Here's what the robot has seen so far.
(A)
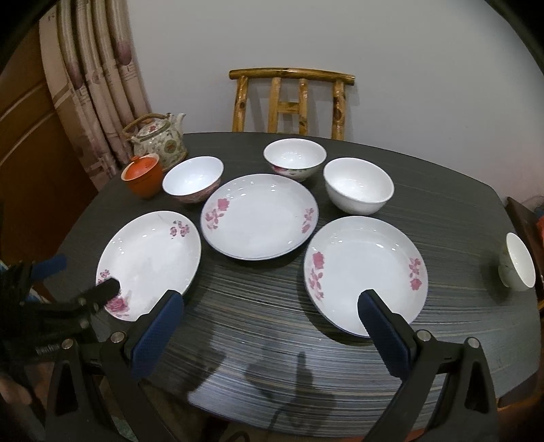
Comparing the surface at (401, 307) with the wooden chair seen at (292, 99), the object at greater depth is the wooden chair seen at (292, 99).
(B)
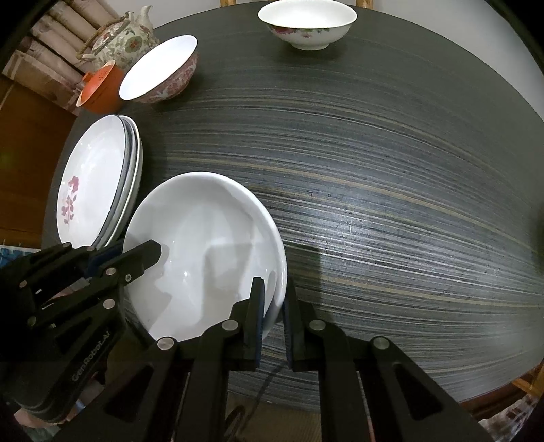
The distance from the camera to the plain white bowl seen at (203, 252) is 6in.
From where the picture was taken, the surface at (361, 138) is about 6in away.
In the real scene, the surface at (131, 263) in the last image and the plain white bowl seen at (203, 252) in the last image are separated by 2in, point to point.
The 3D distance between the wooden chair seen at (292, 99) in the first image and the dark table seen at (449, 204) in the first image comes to 22in.
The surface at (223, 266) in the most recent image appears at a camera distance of 6in.
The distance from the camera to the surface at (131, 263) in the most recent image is 4in.
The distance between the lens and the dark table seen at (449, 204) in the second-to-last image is 13in.
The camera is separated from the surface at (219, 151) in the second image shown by 7in.
